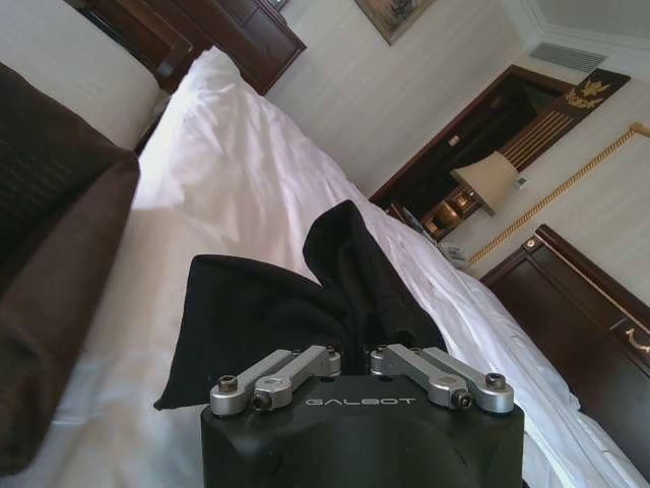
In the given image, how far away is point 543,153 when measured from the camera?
2.859m

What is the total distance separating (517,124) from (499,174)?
1.396 metres

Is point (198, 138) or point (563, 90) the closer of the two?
point (198, 138)

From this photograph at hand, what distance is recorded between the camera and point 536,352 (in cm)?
199.7

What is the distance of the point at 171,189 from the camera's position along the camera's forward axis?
0.483m

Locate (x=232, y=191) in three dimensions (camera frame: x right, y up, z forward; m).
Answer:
(-0.141, 0.087, 0.601)

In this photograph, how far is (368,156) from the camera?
3877 millimetres

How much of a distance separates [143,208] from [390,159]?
369.5 centimetres

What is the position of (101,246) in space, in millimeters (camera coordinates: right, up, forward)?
(-170, 2, 300)

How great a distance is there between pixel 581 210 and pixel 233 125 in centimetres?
234.7

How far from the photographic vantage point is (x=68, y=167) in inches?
15.22

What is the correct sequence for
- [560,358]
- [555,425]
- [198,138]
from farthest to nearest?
[560,358] > [555,425] > [198,138]

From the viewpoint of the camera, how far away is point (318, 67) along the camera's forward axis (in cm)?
336.0

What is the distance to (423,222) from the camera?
315.2cm

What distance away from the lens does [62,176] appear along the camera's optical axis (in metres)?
0.388

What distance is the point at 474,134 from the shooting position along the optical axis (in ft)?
12.442

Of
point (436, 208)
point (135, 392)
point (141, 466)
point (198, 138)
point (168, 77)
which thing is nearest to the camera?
point (141, 466)

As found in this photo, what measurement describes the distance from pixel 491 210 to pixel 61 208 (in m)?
2.805

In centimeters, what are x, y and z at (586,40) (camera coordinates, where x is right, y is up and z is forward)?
(202.1, 162.9, 309.4)

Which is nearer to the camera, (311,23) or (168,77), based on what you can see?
(168,77)

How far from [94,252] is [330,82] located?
11.388ft

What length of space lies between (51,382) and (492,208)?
2.845 meters

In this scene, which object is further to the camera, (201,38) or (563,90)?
(563,90)
